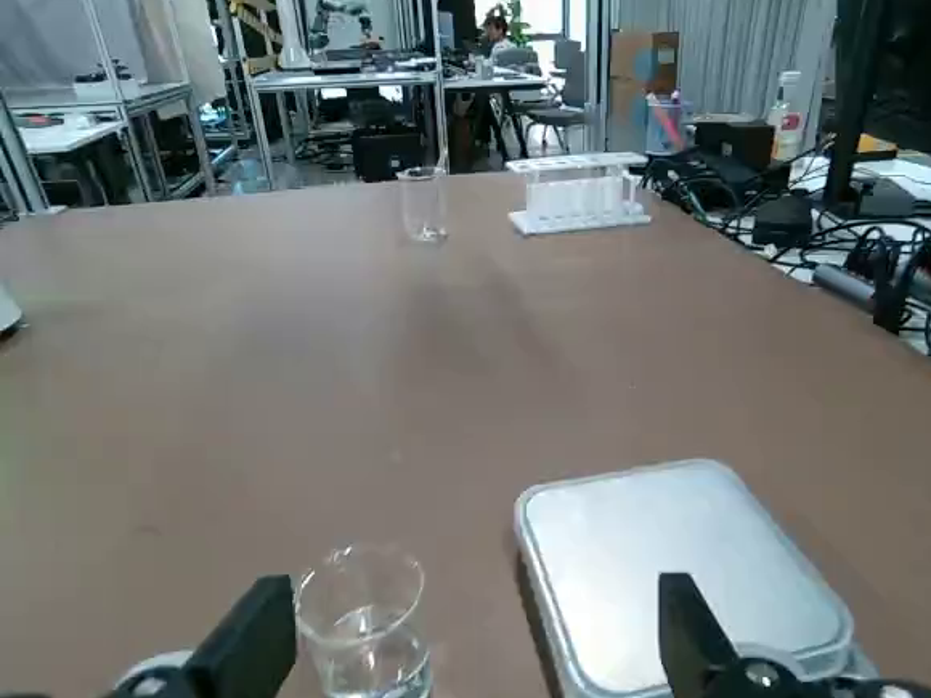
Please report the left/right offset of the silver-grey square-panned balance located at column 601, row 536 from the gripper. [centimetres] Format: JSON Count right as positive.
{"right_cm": 5.6}
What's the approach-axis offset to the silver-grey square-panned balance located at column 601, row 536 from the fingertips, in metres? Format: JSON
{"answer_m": 0.188}
